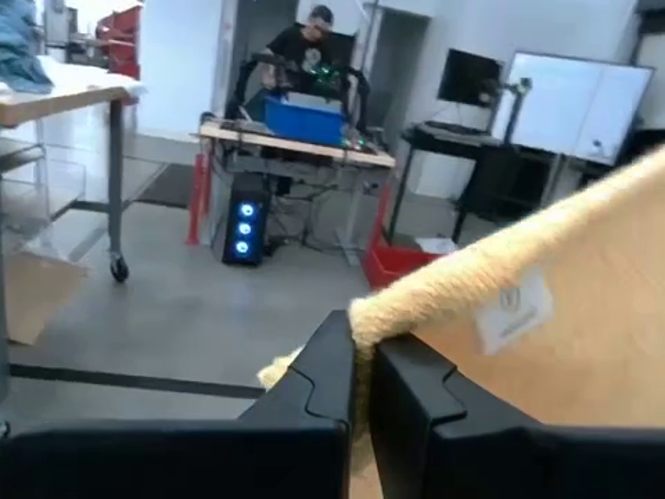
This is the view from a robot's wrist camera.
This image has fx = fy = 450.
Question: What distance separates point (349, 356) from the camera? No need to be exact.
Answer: 0.08m

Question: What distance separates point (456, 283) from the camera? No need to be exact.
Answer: 0.09m

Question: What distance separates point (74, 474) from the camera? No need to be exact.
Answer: 0.03m

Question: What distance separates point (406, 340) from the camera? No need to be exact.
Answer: 0.09m

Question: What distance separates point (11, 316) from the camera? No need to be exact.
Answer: 1.35m

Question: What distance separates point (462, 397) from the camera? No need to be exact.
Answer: 0.06m

